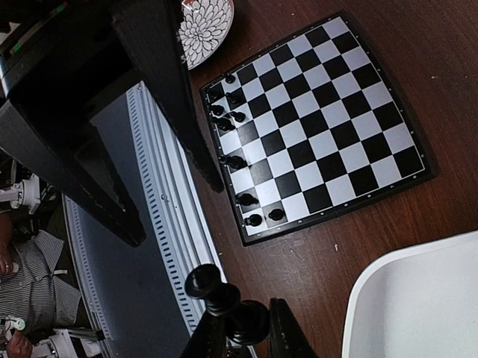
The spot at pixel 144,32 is 30 cm above the table.
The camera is 34 cm above the table.
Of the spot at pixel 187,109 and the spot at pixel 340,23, the spot at pixel 187,109 is higher.
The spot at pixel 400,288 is 0 cm above the table.
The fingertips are 25 cm off the table.
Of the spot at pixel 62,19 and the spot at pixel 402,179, the spot at pixel 402,179 is lower.
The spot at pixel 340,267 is 0 cm above the table.
